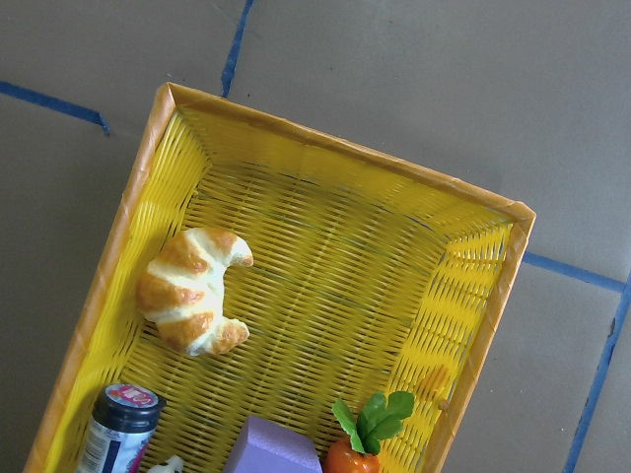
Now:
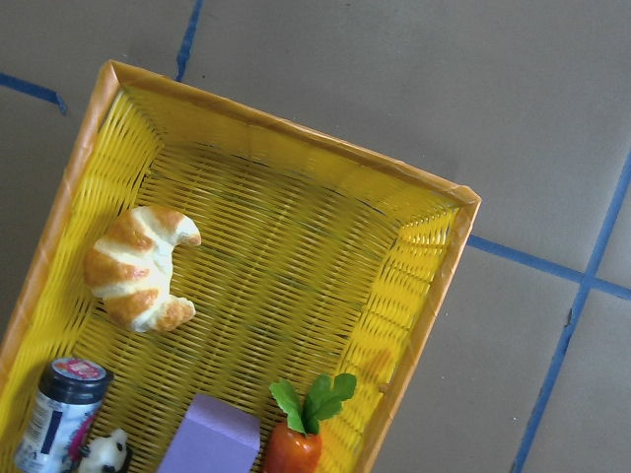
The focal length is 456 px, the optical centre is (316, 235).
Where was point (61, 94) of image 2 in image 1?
[105, 114]
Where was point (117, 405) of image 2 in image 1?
[167, 430]
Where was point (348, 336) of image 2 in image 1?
[398, 353]
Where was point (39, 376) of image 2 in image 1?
[93, 405]
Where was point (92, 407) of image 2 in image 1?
[147, 435]
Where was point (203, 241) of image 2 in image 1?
[254, 262]
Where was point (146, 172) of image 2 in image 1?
[193, 193]
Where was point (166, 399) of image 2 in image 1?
[216, 422]
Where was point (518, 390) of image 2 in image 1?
[564, 401]
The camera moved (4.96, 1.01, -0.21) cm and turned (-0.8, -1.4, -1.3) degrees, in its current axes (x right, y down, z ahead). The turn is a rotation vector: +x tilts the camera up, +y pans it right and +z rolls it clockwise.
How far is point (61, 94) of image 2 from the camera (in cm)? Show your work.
In image 1: (105, 114)
Lens distortion: small
Without the rotation = (105, 114) rotated by (0.8, 1.4, 1.3) degrees = (120, 104)
Shift in x = 120 - 61 = 59 px
Pixels from centre = 120 - 316 = -196 px
Depth = (focal length × move right - pixels from centre × move ahead) / shift = (456 × 4.96 - (-196) × (-0.21)) / 59 = (2261.76 - 41.16) / 59 = 2220.6 / 59 = 37.6 cm
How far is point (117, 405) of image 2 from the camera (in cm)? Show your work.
In image 1: (167, 430)
Lens distortion: small
Without the rotation = (167, 430) rotated by (0.8, 1.4, 1.3) degrees = (176, 418)
Shift in x = 176 - 117 = 59 px
Pixels from centre = 176 - 316 = -140 px
Depth = (focal length × move right - pixels from centre × move ahead) / shift = (456 × 4.96 - (-140) × (-0.21)) / 59 = (2261.76 - 29.4) / 59 = 2232.36 / 59 = 37.8 cm
